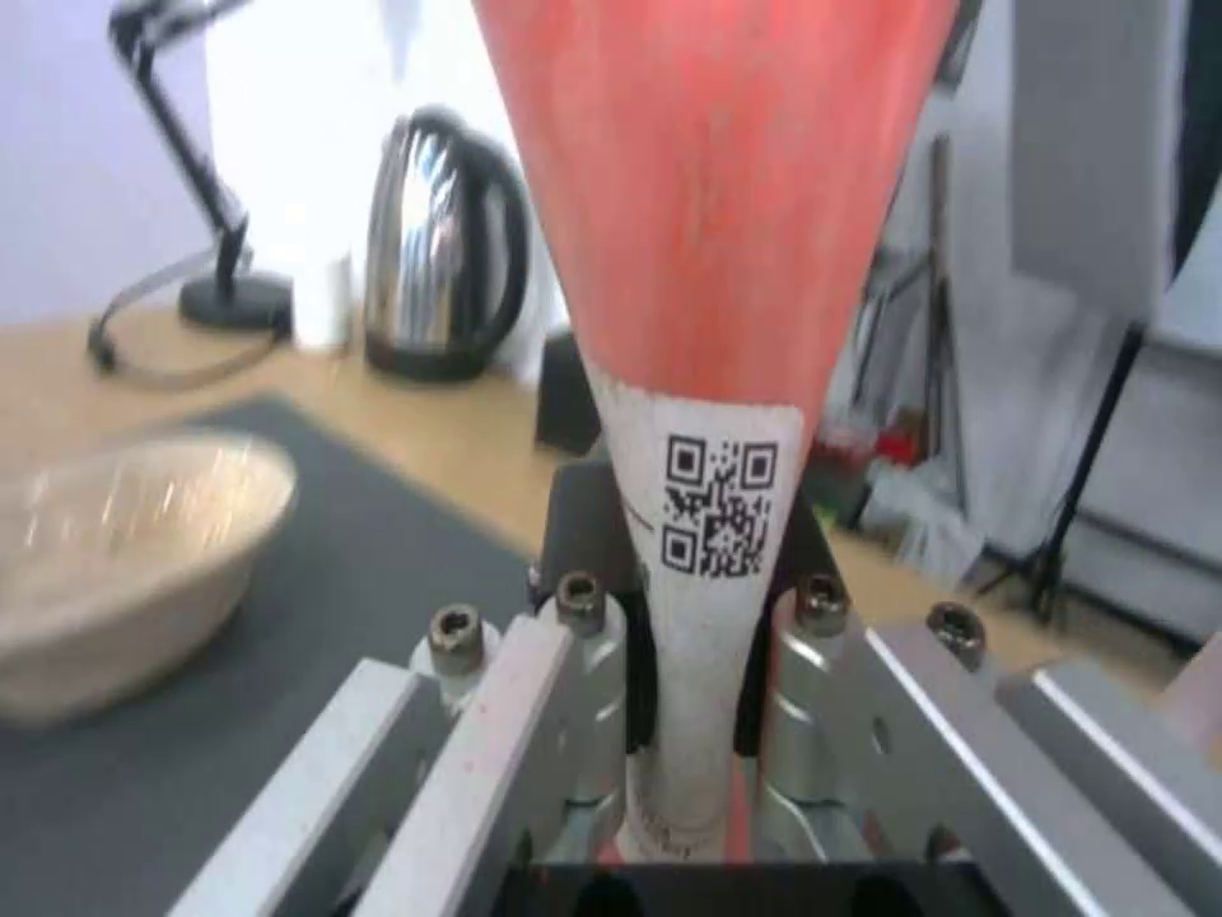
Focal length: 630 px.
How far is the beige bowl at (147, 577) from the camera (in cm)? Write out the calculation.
Physical span ~ 13.8 cm
Opposite edges: (147, 442), (147, 683)
Span in pixels = 683 - 442 = 241 px
Depth = focal length * physical span / span in pixels = 630 * 13.8 / 241 = 36.1 cm
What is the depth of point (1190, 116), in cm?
110.6
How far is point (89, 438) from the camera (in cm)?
51.4
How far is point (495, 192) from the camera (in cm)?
74.4
